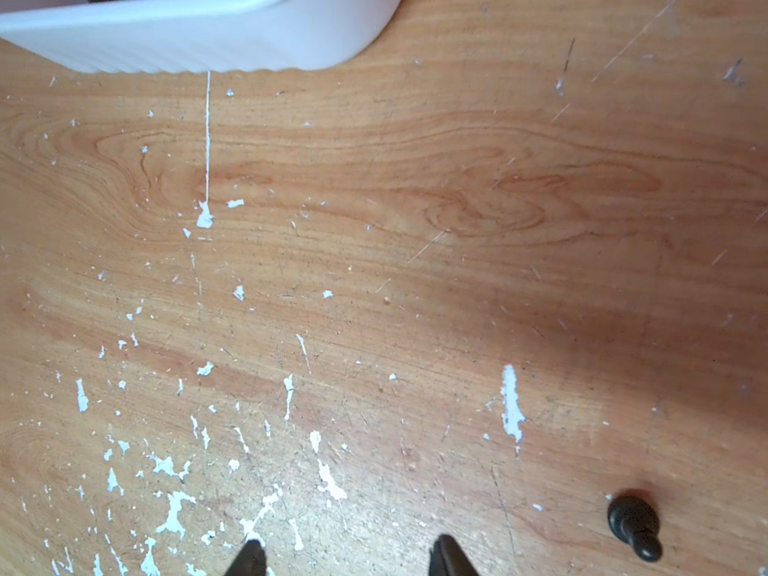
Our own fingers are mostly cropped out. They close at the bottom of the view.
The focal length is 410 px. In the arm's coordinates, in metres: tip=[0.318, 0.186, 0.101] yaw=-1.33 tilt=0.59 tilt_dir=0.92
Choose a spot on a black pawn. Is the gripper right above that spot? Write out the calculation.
Black pawn: pixel (634, 523)
Going straight down, the gripper lands at: (431, 452)
Error right in the image ≈ 0.073 m
Error up in the image ≈ -0.012 m
Image right, in the arm's axes = (cos(yaw), sin(yaw)) = (cos(-1.33), sin(-1.33)) = (0.238, -0.971)
Image up, in the arm's axes = (-sin(yaw), cos(yaw)) = (0.971, 0.238)
Move = error right · image right + error up · image up = 0.073 · (0.238, -0.971) + (-0.012) · (0.971, 0.238) = (0.006, -0.074) m
Target = tip + move = (0.318, 0.186) + (0.006, -0.074) = (0.324, 0.112) m
Distance to move = √(0.006² + (-0.074)²) = 0.074 m
Lined up (within 0.02 m)? 0.074 ≥ 0.02, so no
